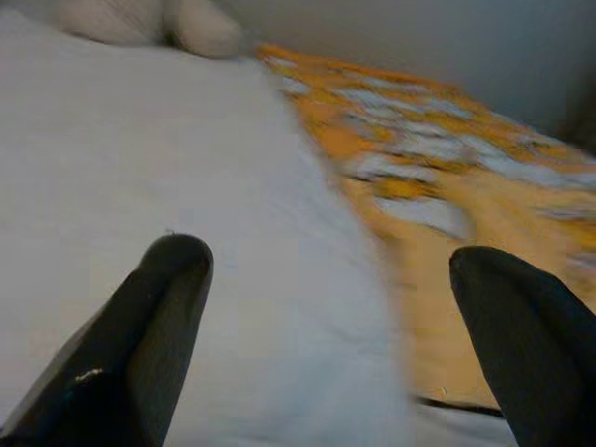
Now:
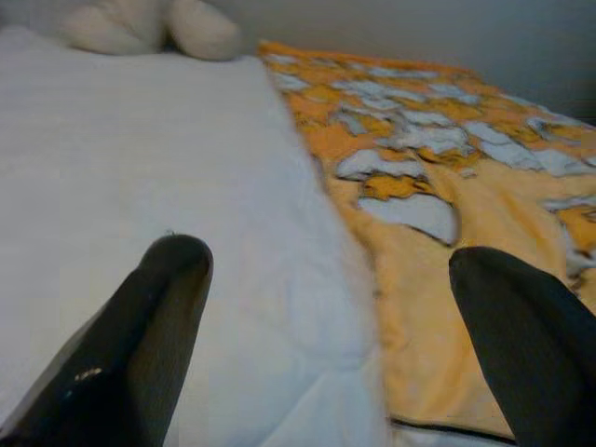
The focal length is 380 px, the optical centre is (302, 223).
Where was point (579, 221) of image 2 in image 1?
[572, 229]
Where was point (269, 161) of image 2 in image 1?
[281, 158]
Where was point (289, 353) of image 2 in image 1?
[318, 334]
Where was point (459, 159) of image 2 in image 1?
[460, 167]
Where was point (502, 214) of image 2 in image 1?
[504, 219]
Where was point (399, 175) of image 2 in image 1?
[406, 178]
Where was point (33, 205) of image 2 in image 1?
[55, 184]
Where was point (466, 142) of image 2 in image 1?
[464, 153]
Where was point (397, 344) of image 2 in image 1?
[419, 329]
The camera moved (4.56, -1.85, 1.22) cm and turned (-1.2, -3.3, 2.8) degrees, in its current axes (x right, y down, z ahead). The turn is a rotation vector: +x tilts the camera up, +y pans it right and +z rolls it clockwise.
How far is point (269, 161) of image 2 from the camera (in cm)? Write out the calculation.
In image 1: (281, 158)
Lens distortion: small
With the camera's turn undone = (281, 158) rotated by (1.2, 3.3, -2.8) degrees = (300, 150)
Shift in x = 300 - 269 = 31 px
Pixels from centre = 300 - 302 = -2 px
Depth = (focal length × move right - pixels from centre × move ahead) / shift = (380 × 4.56 - (-2) × 1.22) / 31 = (1732.8 - (-2.44)) / 31 = 1735.24 / 31 = 56.0 cm
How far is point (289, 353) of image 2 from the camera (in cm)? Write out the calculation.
In image 1: (318, 334)
Lens distortion: small
With the camera's turn undone = (318, 334) rotated by (1.2, 3.3, -2.8) degrees = (345, 324)
Shift in x = 345 - 289 = 56 px
Pixels from centre = 345 - 302 = 43 px
Depth = (focal length × move right - pixels from centre × move ahead) / shift = (380 × 4.56 - 43 × 1.22) / 56 = (1732.8 - 52.46) / 56 = 1680.34 / 56 = 30.0 cm
